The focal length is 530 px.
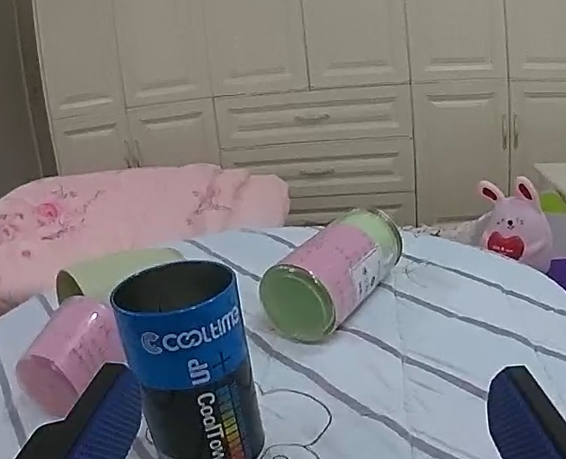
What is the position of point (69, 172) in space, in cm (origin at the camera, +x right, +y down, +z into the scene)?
(-99.3, -26.3, 233.7)

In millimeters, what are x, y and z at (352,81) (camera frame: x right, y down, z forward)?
(267, -582, 2029)

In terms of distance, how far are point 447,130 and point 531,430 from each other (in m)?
2.085

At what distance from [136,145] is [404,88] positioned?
1.151 metres

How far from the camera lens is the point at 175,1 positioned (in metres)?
2.008

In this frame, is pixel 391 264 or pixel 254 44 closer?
pixel 391 264

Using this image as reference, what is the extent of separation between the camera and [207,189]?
5.128 feet

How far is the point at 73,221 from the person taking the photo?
1302 mm

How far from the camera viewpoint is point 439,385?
32.7 centimetres

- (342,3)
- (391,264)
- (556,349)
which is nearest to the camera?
(556,349)

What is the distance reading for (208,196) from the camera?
4.955 feet

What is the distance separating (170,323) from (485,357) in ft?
0.738

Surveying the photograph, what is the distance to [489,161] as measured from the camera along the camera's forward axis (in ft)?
6.719

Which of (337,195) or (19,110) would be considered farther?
(19,110)

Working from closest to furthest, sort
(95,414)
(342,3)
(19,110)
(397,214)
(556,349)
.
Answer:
1. (95,414)
2. (556,349)
3. (342,3)
4. (397,214)
5. (19,110)

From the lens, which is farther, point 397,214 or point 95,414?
point 397,214

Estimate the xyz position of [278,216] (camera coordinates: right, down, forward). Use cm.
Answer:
(-1.3, -3.6, 153.1)

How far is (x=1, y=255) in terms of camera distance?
41.76 inches

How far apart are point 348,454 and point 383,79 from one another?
190.2 cm

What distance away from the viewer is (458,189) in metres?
2.107

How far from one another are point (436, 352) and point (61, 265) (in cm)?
87.4

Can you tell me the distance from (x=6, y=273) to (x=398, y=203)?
158.0cm

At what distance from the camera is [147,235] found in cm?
120.3
